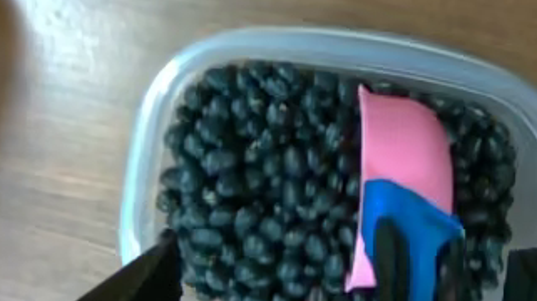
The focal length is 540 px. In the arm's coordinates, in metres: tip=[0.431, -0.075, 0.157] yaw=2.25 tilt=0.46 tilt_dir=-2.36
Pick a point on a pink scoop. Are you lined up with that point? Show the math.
Pink scoop: at (397, 168)
Going straight down, the gripper lands at: (364, 186)
Offset right in the picture ≈ 0.011 m
Offset up in the picture ≈ 0.005 m
Picture right, in the arm's axes = (cos(yaw), sin(yaw)) = (cos(2.25), sin(2.25)) = (-0.628, 0.778)
Picture up, in the arm's axes = (-sin(yaw), cos(yaw)) = (-0.778, -0.628)
Move = offset right * picture right + offset up * picture up = 0.011 * (-0.628, 0.778) + 0.005 * (-0.778, -0.628) = (-0.011, 0.005) m
Goal = tip + move = (0.431, -0.075) + (-0.011, 0.005) = (0.420, -0.070) m
Distance to move = sqrt((-0.011)^2 + 0.005^2) = 0.012 m
Lined up (within 0.02 m)? 0.012 < 0.02, so yes
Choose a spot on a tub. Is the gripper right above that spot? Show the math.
Tub: at (322, 40)
Going straight down, the gripper lands at: (364, 186)
Offset right in the picture ≈ -0.016 m
Offset up in the picture ≈ 0.050 m
Picture right, in the arm's axes = (cos(yaw), sin(yaw)) = (cos(2.25), sin(2.25)) = (-0.628, 0.778)
Picture up, in the arm's axes = (-sin(yaw), cos(yaw)) = (-0.778, -0.628)
Move = offset right * picture right + offset up * picture up = -0.016 * (-0.628, 0.778) + 0.050 * (-0.778, -0.628) = (-0.029, -0.044) m
Goal = tip + move = (0.431, -0.075) + (-0.029, -0.044) = (0.402, -0.119) m
Distance to move = sqrt((-0.029)^2 + (-0.044)^2) = 0.053 m
Lined up (within 0.02 m)? 0.053 >= 0.02, so no
